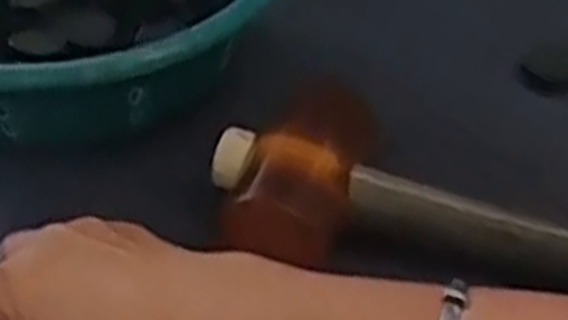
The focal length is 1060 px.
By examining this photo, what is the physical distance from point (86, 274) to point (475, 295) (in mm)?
151

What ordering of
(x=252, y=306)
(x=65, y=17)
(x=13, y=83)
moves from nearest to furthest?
(x=252, y=306) < (x=13, y=83) < (x=65, y=17)

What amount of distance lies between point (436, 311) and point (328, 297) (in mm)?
42

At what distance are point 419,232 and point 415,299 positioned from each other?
0.103 metres

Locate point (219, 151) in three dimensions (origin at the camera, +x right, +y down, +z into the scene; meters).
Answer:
(-0.032, -0.004, 0.519)

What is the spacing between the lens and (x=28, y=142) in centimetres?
56.7

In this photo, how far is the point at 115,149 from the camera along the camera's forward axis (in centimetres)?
57.9

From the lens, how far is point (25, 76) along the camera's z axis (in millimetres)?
510

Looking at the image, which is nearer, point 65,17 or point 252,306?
point 252,306

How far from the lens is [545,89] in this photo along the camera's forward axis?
64.7 centimetres

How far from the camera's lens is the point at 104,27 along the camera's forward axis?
64.2 cm

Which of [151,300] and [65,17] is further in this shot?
[65,17]

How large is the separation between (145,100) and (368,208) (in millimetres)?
134

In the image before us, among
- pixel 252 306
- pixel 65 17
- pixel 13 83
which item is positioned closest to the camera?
pixel 252 306

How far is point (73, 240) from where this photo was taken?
43.1cm

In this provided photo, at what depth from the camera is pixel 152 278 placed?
41.6cm

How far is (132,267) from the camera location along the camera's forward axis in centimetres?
42.0

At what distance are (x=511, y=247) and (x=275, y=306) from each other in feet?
0.453

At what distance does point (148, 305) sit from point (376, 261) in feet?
0.458

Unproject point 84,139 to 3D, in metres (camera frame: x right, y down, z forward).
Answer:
(-0.108, -0.011, 0.572)

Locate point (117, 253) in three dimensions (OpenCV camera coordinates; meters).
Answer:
(-0.067, 0.038, 0.425)

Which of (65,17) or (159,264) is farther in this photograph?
(65,17)

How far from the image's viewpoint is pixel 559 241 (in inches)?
19.06
